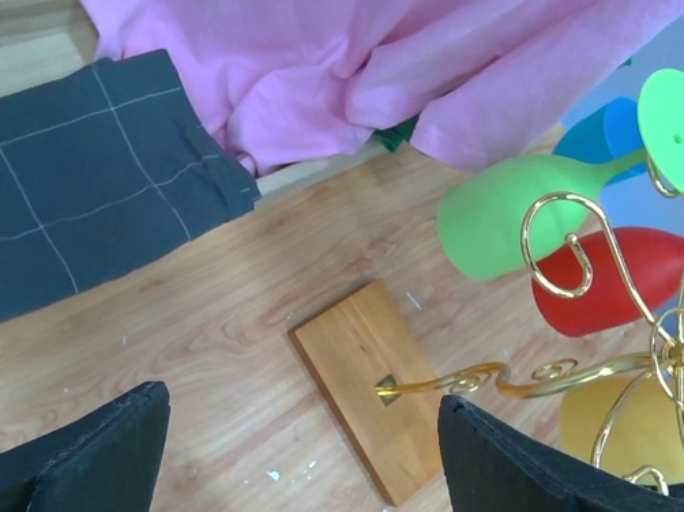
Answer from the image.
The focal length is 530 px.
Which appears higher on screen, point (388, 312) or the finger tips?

point (388, 312)

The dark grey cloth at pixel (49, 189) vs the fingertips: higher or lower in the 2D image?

higher

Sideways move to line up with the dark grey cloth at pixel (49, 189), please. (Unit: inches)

8.3 to the left

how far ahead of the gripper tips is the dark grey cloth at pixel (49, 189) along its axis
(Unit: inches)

10.9

